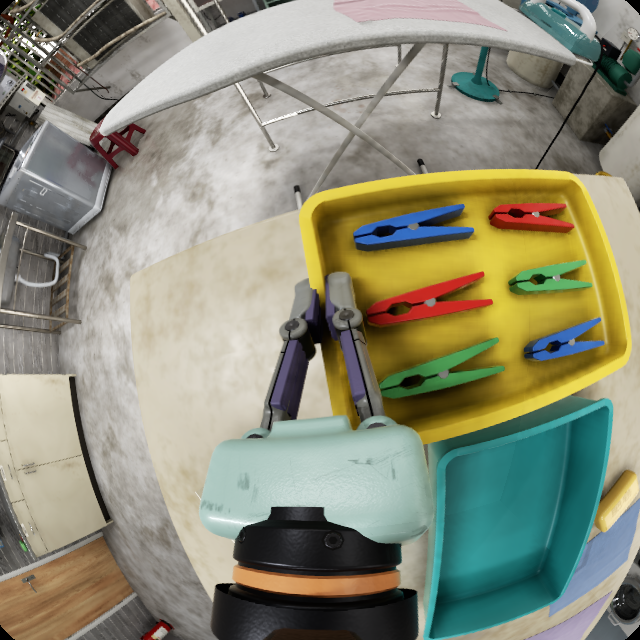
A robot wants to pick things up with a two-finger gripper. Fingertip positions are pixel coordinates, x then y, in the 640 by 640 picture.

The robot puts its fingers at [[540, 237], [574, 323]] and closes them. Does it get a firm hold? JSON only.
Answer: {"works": false, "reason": "blocked"}

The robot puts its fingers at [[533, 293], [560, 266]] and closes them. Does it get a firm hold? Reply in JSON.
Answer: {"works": false, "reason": "too_narrow"}

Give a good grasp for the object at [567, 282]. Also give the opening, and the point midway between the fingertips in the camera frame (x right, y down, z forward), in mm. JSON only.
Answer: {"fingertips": [[541, 252], [556, 311]], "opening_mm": 39, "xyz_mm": [145, -24, 123]}

